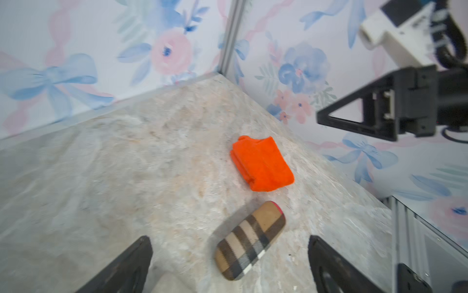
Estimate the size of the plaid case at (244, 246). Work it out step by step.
Actual size ≈ 15.5 cm
Opposite edges: (219, 270), (282, 211)
Size in the image = √((282 − 219)² + (270 − 211)²) = 86 px
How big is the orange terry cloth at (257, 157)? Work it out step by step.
Actual size ≈ 14.1 cm
Opposite edges: (245, 135), (275, 189)
Size in the image = √((275 − 245)² + (189 − 135)²) = 62 px
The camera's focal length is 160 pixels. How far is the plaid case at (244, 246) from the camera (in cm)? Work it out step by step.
Depth = focal length × actual size / size in the image = 160 × 15.5 / 86 = 28.8 cm
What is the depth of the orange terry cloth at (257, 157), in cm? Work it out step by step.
Depth = focal length × actual size / size in the image = 160 × 14.1 / 62 = 36.4 cm
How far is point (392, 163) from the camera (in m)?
0.49
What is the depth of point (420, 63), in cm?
17.1
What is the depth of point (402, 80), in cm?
17.1
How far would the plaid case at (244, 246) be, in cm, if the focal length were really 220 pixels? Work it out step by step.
Depth = focal length × actual size / size in the image = 220 × 15.5 / 86 = 39.7 cm
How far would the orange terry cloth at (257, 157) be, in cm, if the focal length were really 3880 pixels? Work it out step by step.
Depth = focal length × actual size / size in the image = 3880 × 14.1 / 62 = 882.4 cm
